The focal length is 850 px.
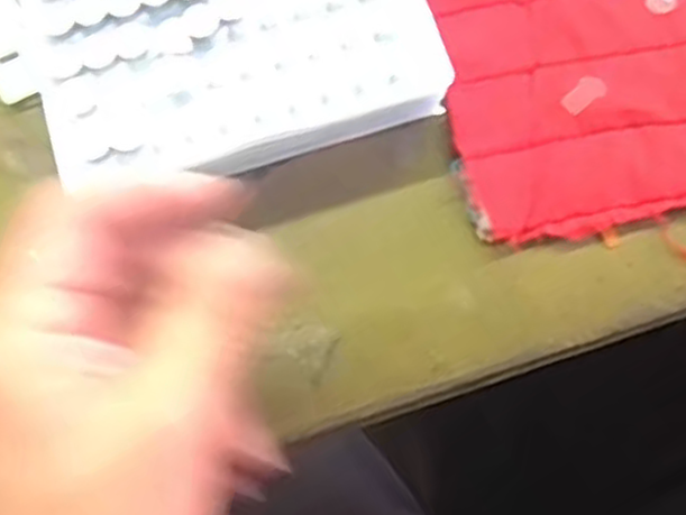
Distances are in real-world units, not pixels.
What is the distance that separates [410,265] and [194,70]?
9.8cm

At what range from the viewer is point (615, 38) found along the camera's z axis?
311mm

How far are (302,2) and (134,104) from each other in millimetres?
68

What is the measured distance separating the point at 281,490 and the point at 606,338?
15.9 centimetres

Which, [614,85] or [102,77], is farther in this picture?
[614,85]

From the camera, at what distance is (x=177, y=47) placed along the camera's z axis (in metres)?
0.277

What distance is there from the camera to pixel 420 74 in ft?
0.923

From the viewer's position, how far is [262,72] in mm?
280

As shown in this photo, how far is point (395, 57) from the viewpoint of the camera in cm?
28.1

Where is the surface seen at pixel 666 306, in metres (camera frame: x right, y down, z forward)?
(0.107, 0.016, 0.292)

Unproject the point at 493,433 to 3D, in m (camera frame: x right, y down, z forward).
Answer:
(0.081, 0.096, 0.475)

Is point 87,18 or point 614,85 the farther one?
point 614,85

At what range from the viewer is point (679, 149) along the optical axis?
11.84 inches

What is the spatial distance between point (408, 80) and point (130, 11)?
0.313 feet

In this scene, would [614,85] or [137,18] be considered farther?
[614,85]

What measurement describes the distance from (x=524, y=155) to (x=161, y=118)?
0.407 feet

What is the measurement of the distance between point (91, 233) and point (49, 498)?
6.1cm

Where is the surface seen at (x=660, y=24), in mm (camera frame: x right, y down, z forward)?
(114, -84, 313)

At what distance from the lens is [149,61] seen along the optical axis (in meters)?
0.276

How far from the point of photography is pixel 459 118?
0.988 feet

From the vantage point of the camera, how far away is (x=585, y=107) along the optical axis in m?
0.303
